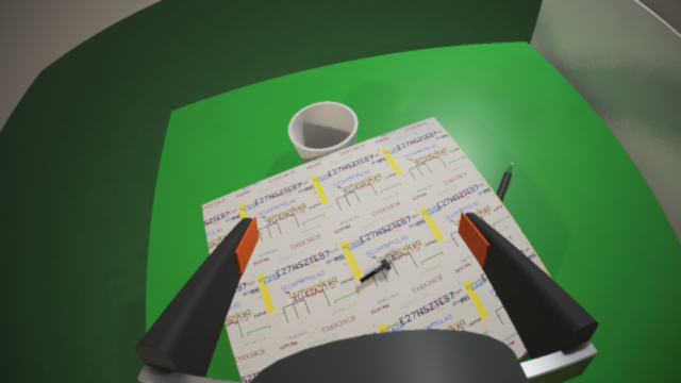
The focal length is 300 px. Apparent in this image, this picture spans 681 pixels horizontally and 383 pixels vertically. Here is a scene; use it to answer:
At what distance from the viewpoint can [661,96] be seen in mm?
258

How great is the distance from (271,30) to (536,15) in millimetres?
2223

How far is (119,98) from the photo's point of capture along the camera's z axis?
1.767 metres

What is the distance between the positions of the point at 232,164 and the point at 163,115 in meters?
1.506

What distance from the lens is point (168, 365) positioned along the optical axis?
0.202ft

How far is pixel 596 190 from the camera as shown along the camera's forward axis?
1.043 ft

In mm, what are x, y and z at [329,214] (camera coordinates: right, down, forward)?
(-9, 19, 255)

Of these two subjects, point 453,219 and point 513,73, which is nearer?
point 453,219

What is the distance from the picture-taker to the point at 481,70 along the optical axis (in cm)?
46.8

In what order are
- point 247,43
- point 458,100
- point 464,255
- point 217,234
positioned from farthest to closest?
point 247,43
point 458,100
point 217,234
point 464,255

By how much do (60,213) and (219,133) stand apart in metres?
1.692

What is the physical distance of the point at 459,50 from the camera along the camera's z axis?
50.7 centimetres

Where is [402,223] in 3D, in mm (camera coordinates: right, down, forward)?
(51, 27, 243)

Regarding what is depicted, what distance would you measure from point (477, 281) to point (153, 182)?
1455 millimetres

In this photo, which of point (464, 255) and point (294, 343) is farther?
point (464, 255)

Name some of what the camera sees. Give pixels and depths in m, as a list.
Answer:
- bolt (377,270): 0.217 m
- pen (504,183): 0.329 m
- box (350,238): 0.240 m
- cup (322,130): 0.356 m

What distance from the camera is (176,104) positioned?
1.573 m

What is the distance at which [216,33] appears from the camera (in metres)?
2.056
